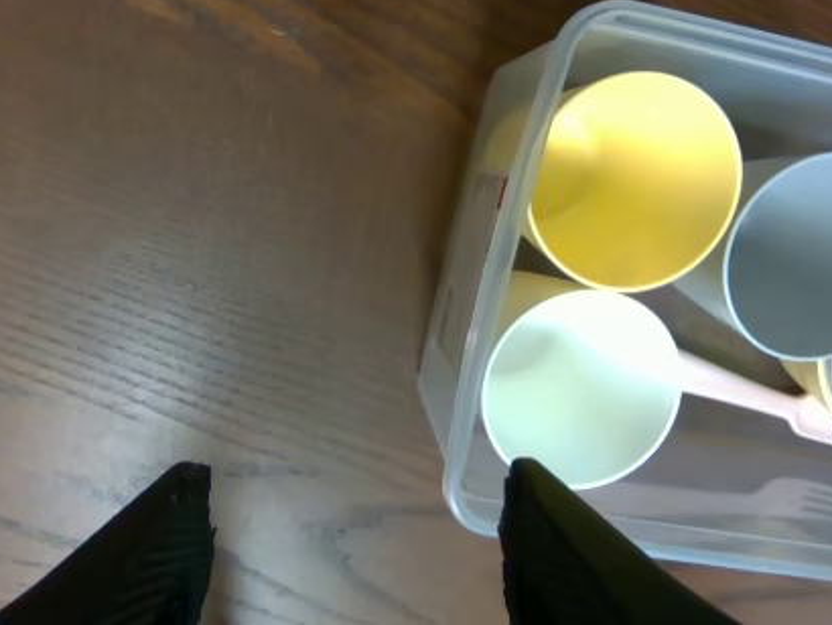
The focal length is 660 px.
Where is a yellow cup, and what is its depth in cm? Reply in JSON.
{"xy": [642, 167], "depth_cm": 26.9}
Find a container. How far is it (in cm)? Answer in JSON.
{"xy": [749, 500], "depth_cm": 36.0}
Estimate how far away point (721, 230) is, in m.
0.23
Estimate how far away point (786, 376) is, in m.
0.35
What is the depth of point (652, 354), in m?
0.24
